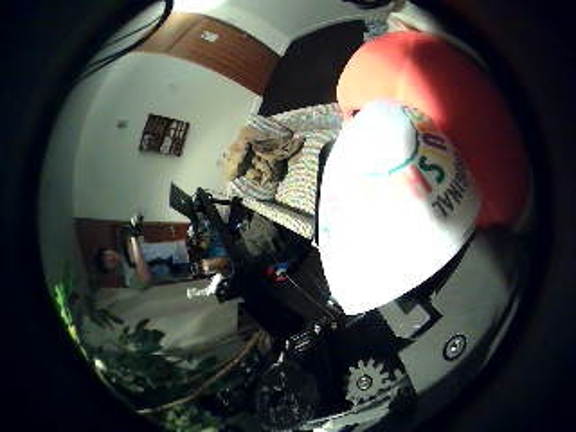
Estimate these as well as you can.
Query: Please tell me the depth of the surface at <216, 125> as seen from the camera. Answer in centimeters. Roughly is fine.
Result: 186 cm
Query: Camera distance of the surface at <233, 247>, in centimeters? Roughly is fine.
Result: 80 cm
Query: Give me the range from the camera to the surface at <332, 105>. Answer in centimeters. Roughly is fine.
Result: 64 cm
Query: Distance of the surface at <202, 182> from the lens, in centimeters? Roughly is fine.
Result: 202 cm
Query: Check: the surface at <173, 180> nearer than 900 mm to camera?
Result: No
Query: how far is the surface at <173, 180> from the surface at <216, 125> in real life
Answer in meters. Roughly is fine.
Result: 1.14 m
